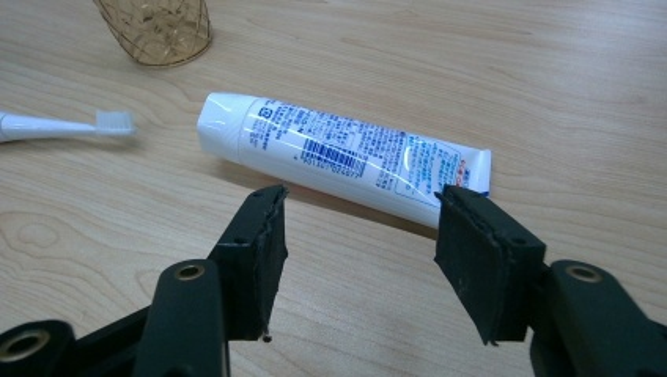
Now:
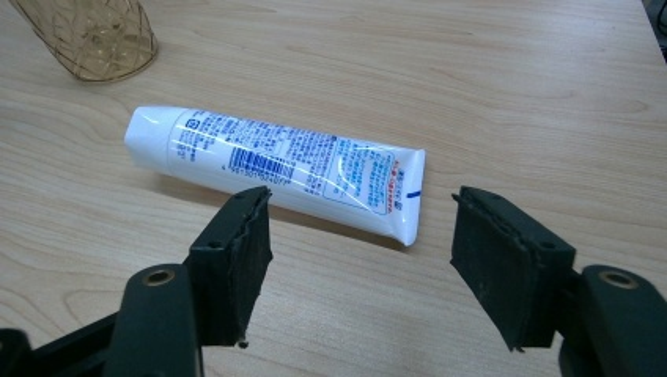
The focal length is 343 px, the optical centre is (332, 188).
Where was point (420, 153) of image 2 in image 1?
[486, 153]
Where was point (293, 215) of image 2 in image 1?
[358, 209]
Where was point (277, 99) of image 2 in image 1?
[335, 92]
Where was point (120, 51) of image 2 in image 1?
[179, 36]
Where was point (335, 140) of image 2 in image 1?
[404, 136]
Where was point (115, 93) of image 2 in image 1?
[173, 78]
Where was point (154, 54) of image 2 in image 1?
[210, 41]
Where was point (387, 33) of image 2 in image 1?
[443, 29]
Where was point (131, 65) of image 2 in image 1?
[188, 51]
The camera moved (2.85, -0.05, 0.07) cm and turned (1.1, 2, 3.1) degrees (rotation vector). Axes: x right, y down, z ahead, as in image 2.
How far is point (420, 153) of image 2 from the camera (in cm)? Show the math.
Same point in image 1: (486, 153)
Lens distortion: small
With the camera's turn undone = (486, 153) rotated by (-1.1, -2, -3.1) degrees = (470, 152)
Disparity in x = 470 - 420 = 50 px
Pixels from centre = 470 - 332 = 138 px
Depth = (focal length × move right - pixels from centre × move ahead) / disparity = (343 × 2.85 - 138 × 0.07) / 50 = (977.55 - 9.66) / 50 = 967.89 / 50 = 19.4 cm
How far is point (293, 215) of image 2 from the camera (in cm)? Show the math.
Same point in image 1: (358, 209)
Lens distortion: small
With the camera's turn undone = (358, 209) rotated by (-1.1, -2, -3.1) degrees = (347, 214)
Disparity in x = 347 - 293 = 54 px
Pixels from centre = 347 - 332 = 15 px
Depth = (focal length × move right - pixels from centre × move ahead) / disparity = (343 × 2.85 - 15 × 0.07) / 54 = (977.55 - 1.05) / 54 = 976.5 / 54 = 18.1 cm
